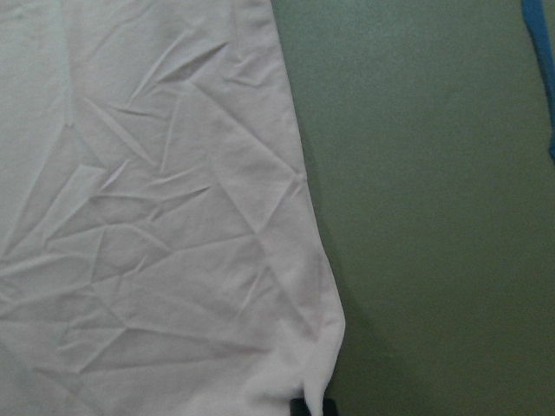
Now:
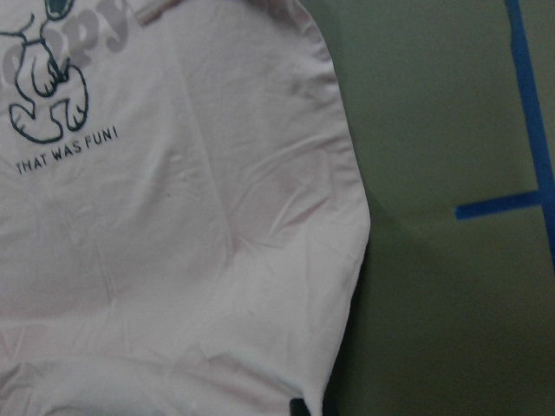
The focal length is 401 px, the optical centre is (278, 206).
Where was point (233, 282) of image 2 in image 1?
out of view
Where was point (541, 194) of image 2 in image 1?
out of view
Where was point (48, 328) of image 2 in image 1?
out of view
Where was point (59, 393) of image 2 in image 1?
out of view
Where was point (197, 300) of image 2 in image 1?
out of view
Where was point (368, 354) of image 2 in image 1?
out of view
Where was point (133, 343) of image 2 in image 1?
out of view
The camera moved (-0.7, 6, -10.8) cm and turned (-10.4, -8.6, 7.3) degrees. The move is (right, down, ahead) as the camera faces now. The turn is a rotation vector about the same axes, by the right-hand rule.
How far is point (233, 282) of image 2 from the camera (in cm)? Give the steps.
In image 1: out of view, so can't triangulate
Depth ≈ 31.9 cm
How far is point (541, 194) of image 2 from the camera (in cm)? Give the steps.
In image 1: out of view, so can't triangulate
Depth ≈ 26.5 cm
